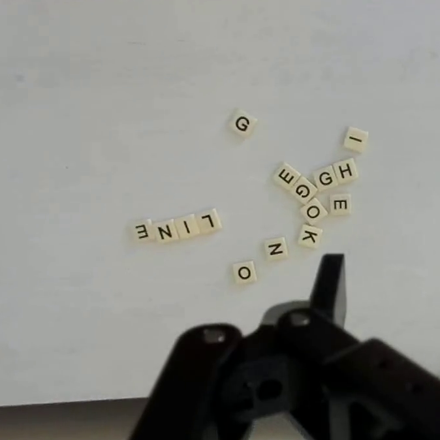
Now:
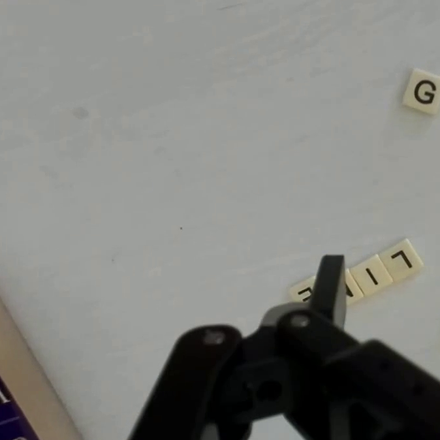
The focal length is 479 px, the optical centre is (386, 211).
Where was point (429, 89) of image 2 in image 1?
[245, 123]
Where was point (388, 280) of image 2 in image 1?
[197, 231]
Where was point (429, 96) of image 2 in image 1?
[244, 126]
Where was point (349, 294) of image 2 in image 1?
[170, 236]
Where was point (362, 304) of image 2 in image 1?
[176, 244]
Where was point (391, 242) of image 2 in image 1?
[203, 208]
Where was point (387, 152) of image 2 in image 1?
[213, 152]
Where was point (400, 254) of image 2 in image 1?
[207, 217]
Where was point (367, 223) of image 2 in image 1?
[192, 193]
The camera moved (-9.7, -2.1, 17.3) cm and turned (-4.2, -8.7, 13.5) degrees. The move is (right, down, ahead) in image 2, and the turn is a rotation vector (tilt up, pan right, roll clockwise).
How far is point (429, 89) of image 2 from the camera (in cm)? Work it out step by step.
Match in image 1: (245, 123)
Lens distortion: small
Without the rotation = (245, 123) rotated by (4.2, 8.7, -13.5) degrees = (299, 117)
Disparity in x = 299 - 429 = -130 px
Pixels from centre = 299 - 386 = -87 px
Depth = (focal length * move right - pixels from centre * move ahead) / disparity = (479 * (-9.7) - (-87) * 17.3) / (-130) = (-4646.3 - (-1505.1)) / (-130) = -3141.2 / (-130) = 24.2 cm
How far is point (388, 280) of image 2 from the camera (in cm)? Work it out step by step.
Match in image 1: (197, 231)
Lens distortion: small
Without the rotation = (197, 231) rotated by (4.2, 8.7, -13.5) degrees = (282, 229)
Disparity in x = 282 - 388 = -106 px
Pixels from centre = 282 - 386 = -104 px
Depth = (focal length * move right - pixels from centre * move ahead) / disparity = (479 * (-9.7) - (-104) * 17.3) / (-106) = (-4646.3 - (-1799.2)) / (-106) = -2847.1 / (-106) = 26.9 cm
